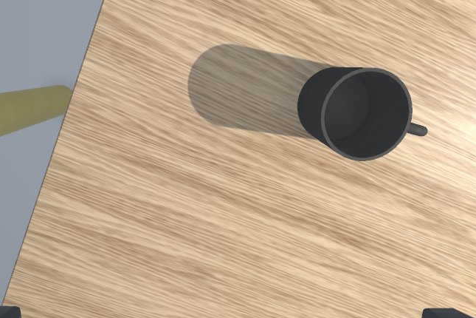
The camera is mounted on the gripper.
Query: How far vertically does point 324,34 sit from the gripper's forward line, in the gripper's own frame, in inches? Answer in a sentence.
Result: Move 3.1 in up.
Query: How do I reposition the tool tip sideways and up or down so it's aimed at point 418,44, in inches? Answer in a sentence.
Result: You'd go 8.1 in right and 2.7 in up.
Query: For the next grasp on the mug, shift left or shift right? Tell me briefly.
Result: Confirmed: right.
